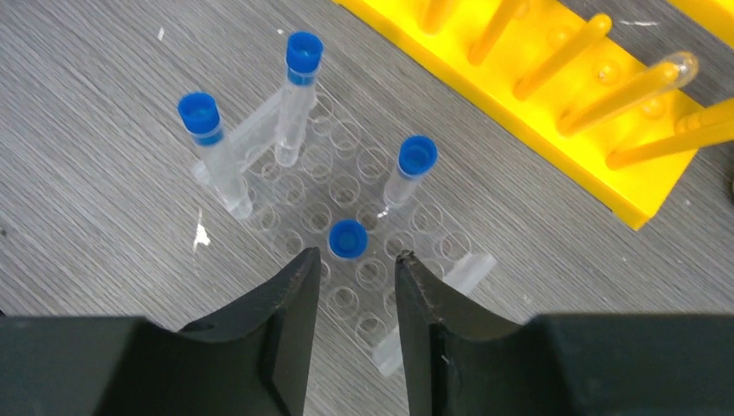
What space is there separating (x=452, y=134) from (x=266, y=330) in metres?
0.18

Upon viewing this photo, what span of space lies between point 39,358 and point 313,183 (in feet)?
0.60

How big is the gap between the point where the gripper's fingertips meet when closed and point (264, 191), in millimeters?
85

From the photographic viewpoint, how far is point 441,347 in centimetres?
6.6

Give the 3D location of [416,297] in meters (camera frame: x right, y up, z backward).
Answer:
(0.014, -0.021, -0.095)

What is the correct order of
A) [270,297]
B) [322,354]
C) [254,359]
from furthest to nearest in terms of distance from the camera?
1. [322,354]
2. [270,297]
3. [254,359]

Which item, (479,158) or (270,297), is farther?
(479,158)

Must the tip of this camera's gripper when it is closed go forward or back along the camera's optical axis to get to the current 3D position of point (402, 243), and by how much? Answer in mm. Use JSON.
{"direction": "forward", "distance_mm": 61}

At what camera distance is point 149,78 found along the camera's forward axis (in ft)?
0.70

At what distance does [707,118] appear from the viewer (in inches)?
7.41

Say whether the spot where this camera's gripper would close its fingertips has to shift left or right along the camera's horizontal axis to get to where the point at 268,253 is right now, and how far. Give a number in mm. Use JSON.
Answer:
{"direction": "left", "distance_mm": 49}

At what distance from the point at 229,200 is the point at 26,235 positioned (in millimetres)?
120

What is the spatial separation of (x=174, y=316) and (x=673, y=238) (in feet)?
0.94

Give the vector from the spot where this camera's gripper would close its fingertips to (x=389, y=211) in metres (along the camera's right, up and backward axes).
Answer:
(0.018, 0.018, -0.062)

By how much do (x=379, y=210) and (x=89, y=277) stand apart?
16.3cm

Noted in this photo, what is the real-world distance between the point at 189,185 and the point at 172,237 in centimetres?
3.0

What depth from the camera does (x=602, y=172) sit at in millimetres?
204

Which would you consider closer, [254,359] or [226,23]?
[254,359]

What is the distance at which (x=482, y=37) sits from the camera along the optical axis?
189 mm

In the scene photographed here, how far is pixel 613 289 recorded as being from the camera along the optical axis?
8.35 inches

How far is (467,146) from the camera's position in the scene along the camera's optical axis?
0.715 ft

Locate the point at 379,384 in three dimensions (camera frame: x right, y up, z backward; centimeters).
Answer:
(0.9, -9.3, -20.2)

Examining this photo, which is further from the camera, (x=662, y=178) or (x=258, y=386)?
(x=662, y=178)

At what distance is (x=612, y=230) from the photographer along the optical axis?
21.6 cm

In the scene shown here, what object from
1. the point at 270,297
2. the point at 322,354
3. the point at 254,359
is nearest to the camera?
the point at 254,359

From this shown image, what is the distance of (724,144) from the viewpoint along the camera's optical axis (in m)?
0.22

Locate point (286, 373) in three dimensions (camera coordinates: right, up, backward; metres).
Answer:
(-0.018, -0.037, -0.087)
